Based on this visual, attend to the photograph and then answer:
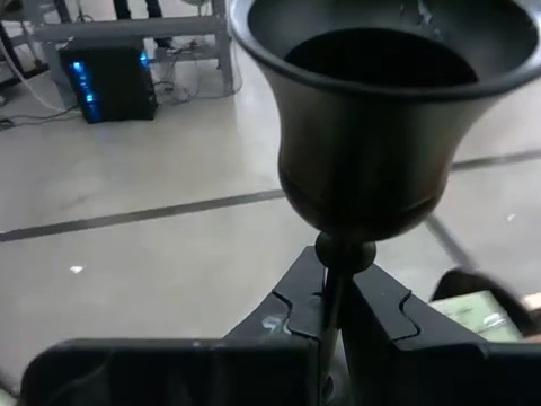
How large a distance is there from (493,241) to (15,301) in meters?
2.052

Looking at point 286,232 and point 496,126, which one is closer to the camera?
point 286,232

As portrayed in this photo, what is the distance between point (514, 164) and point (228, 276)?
179.6 centimetres

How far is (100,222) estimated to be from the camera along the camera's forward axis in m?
1.820

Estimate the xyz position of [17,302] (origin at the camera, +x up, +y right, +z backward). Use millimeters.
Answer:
(-394, -995, -1487)

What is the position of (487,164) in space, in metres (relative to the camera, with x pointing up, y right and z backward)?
(0.231, 1.290, -2.081)

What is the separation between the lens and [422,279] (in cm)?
147.8

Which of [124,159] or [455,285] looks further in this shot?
[124,159]

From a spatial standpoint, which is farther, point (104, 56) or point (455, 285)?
point (104, 56)

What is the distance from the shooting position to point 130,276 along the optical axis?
1.558 meters

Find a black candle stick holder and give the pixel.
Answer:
[387,107]

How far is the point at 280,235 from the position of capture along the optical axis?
5.590ft

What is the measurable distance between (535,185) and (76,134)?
9.220 feet

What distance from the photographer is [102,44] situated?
2.285 m

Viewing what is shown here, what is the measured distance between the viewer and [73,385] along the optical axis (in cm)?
3.7

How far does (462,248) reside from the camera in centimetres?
159.2

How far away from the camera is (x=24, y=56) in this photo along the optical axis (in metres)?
3.046

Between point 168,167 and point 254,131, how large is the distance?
2.047ft
